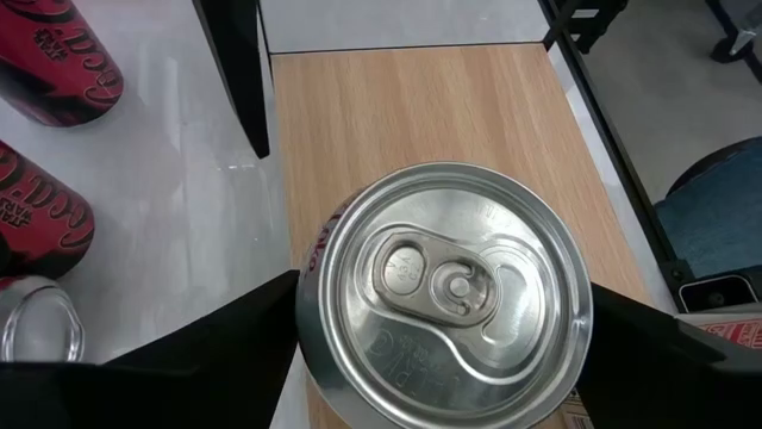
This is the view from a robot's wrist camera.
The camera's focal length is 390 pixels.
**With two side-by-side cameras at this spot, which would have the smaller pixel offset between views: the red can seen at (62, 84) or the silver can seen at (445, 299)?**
The red can.

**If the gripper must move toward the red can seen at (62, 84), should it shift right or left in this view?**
Left.

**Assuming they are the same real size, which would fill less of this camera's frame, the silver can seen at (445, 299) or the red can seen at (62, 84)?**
The red can.

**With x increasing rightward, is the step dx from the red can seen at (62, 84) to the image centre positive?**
Yes.

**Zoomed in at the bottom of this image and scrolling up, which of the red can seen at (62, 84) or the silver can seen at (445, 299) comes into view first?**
The silver can.

